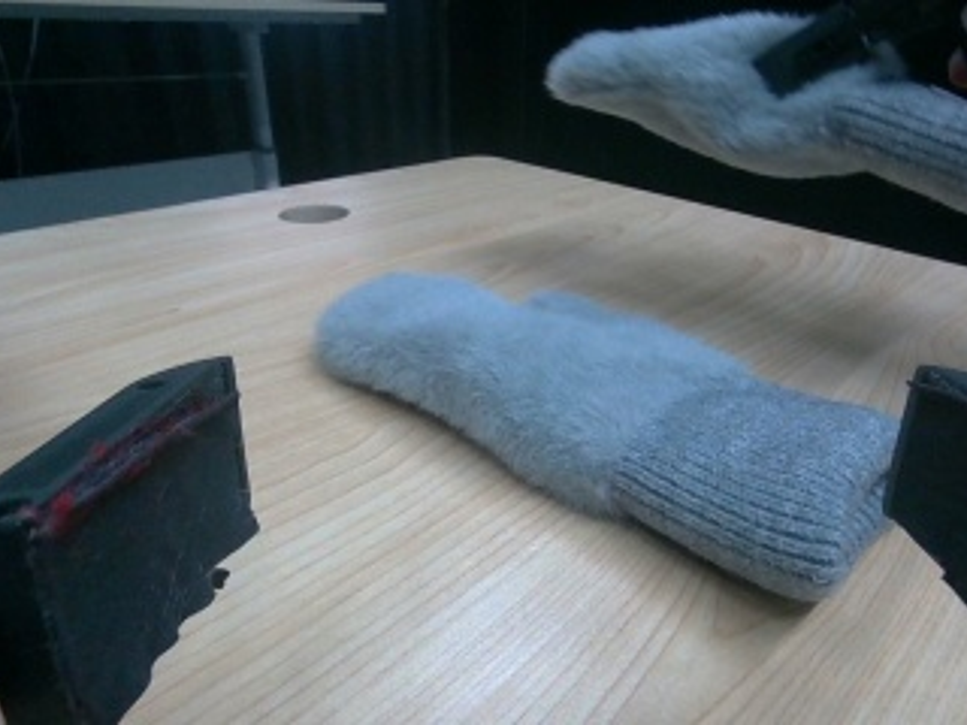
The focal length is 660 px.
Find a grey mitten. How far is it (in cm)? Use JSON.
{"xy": [627, 418], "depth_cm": 19.4}
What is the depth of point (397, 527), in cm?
18.9
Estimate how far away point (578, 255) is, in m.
0.406
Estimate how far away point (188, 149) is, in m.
1.218
